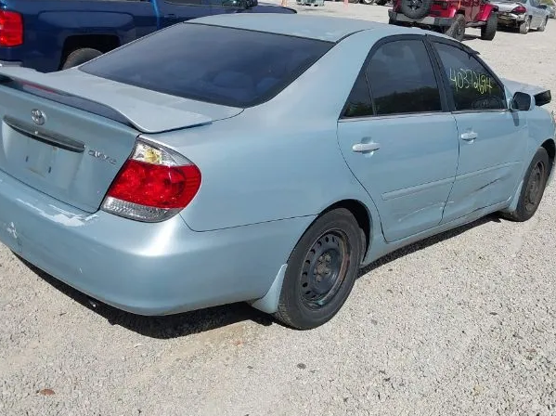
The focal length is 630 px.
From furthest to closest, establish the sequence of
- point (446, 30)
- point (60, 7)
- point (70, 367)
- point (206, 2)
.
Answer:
point (446, 30) > point (206, 2) > point (60, 7) > point (70, 367)

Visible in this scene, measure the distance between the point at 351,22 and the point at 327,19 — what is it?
0.22m

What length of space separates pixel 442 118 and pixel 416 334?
1.37 meters

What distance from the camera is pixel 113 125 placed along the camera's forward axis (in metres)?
2.68

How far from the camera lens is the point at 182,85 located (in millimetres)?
3313

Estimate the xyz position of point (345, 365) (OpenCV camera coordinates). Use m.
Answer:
(0.34, 0.78, 3.21)

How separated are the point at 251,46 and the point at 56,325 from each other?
6.04ft

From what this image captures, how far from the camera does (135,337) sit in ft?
10.6

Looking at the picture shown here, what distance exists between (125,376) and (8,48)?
15.7 feet

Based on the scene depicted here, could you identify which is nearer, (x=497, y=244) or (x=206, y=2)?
(x=497, y=244)

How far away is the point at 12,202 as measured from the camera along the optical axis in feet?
9.99

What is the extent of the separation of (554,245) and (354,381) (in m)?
2.72

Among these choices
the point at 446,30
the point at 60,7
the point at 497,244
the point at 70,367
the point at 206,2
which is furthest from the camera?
the point at 446,30

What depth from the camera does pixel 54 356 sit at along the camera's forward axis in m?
3.02

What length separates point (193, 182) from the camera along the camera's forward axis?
2.62 meters

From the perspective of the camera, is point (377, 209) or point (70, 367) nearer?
point (70, 367)

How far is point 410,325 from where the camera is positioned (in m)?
3.65

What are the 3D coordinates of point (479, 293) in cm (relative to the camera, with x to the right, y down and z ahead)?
(129, 55, 412)

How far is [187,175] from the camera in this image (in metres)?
2.60

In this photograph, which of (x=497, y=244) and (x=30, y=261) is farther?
(x=497, y=244)

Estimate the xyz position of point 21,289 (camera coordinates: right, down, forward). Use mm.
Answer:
(-1435, 454, 3552)

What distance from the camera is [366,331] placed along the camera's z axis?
11.6 ft

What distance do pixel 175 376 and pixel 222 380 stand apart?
0.71ft
